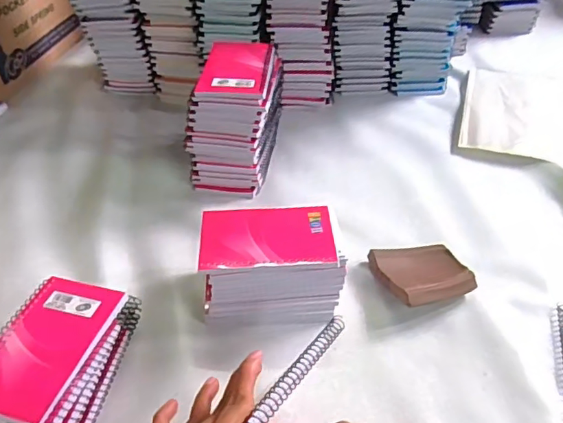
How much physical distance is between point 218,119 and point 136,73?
321mm

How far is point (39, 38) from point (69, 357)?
0.72 metres

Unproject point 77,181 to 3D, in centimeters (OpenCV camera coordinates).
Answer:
(-28.2, -4.1, 68.2)

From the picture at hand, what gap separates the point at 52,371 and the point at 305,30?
580 millimetres

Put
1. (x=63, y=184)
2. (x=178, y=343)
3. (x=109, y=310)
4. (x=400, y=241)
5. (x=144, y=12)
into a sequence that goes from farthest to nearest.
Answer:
(x=144, y=12)
(x=63, y=184)
(x=400, y=241)
(x=178, y=343)
(x=109, y=310)

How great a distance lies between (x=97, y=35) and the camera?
80.4 centimetres

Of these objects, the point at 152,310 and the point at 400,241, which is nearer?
the point at 152,310

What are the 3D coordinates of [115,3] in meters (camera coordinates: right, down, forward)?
(-0.257, -0.321, 0.761)

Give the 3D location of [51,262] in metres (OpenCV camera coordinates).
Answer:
(-0.266, 0.059, 0.571)

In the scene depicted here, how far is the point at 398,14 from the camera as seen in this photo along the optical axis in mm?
759

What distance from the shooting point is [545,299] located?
1.709ft

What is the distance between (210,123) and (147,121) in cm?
23.7

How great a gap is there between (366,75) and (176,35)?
1.062 feet

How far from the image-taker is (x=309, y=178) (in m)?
0.69

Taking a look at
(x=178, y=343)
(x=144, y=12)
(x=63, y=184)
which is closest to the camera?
(x=178, y=343)

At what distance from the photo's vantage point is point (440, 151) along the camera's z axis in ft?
2.37

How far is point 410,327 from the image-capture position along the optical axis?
498 mm

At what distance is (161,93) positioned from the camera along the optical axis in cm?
84.9

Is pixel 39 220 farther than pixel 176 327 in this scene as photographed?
Yes

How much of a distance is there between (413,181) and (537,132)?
0.23m

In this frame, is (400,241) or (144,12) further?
(144,12)

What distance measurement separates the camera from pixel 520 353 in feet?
1.56

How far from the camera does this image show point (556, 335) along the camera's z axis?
48.8 cm
